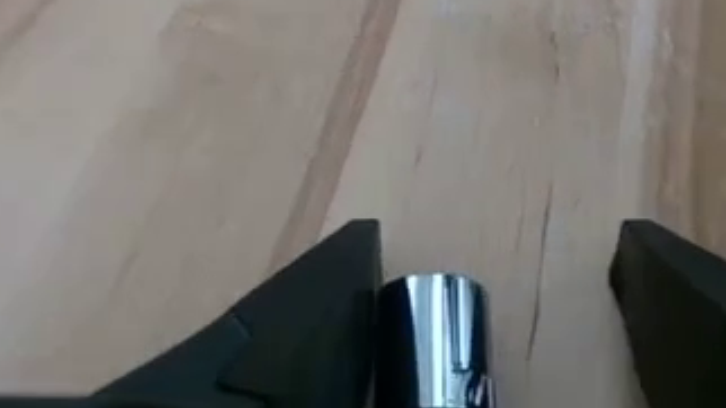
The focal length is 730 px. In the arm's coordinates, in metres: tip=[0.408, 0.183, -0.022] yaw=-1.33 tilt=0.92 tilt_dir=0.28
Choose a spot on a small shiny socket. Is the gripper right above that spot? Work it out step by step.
Small shiny socket: at (434, 366)
Spot straight below the gripper: (507, 245)
Offset right in the picture: about -0.009 m
Offset up in the picture: about -0.025 m
Picture right, in the arm's axes = (cos(yaw), sin(yaw)) = (cos(-1.33), sin(-1.33)) = (0.238, -0.971)
Picture up, in the arm's axes = (-sin(yaw), cos(yaw)) = (0.971, 0.238)
Move = offset right * picture right + offset up * picture up = -0.009 * (0.238, -0.971) + (-0.025) * (0.971, 0.238) = (-0.026, 0.003) m
Target = tip + move = (0.408, 0.183) + (-0.026, 0.003) = (0.382, 0.186) m
Distance to move = sqrt((-0.026)^2 + 0.003^2) = 0.026 m
Lined up (within 0.02 m)? 0.026 >= 0.02, so no
